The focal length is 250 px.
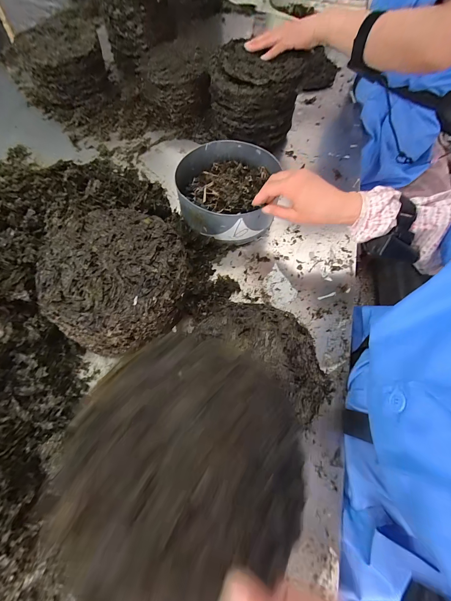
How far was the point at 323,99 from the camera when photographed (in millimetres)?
795

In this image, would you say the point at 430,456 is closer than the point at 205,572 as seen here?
No

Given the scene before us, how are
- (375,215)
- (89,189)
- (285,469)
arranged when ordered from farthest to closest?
(89,189) → (375,215) → (285,469)

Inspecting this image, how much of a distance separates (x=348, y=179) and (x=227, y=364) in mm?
580

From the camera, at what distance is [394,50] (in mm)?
485

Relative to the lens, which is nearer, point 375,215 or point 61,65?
point 375,215

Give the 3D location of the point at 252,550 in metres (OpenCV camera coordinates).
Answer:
(0.020, 0.180, 0.188)

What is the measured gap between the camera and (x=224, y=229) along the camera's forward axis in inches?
17.68

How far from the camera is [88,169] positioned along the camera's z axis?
0.55 m

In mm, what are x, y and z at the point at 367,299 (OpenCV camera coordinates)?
(742, -9, 1310)

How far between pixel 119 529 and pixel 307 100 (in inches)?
41.25

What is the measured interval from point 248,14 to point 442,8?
103.3 centimetres

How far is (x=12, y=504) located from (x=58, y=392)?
128 mm

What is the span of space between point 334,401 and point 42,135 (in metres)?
0.91

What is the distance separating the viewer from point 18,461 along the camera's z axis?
0.33m

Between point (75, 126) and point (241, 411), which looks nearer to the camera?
point (241, 411)

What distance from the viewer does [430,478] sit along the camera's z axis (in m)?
0.20

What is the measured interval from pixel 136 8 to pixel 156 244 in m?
0.77

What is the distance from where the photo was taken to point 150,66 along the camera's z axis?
0.61m

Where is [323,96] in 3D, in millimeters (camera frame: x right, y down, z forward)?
(328, -680, 803)

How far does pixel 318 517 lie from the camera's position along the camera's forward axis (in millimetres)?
336

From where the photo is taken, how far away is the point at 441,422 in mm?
203

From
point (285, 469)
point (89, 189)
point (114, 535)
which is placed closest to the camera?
point (114, 535)
